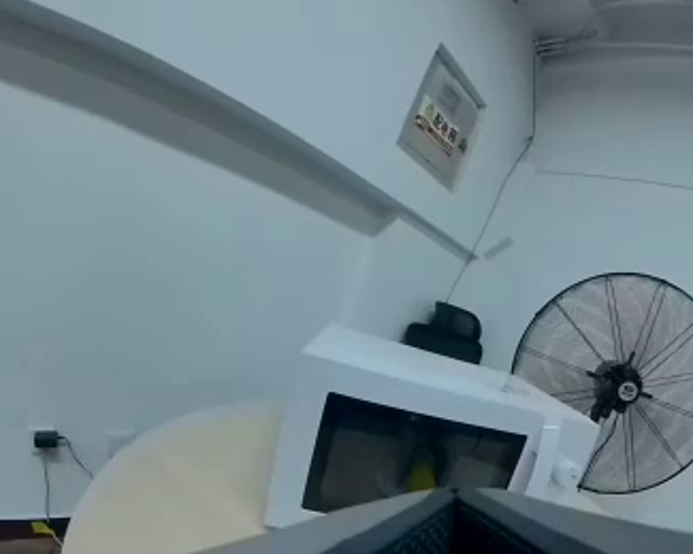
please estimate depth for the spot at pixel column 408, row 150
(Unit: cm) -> 134.6 cm
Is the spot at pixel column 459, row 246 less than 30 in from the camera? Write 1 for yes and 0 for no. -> 0
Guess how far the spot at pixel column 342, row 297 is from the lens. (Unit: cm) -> 144.3 cm
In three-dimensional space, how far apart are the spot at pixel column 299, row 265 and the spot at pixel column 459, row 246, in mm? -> 881 mm
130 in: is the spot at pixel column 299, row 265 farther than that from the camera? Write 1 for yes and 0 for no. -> 0
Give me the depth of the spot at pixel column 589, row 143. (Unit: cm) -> 149.6 cm
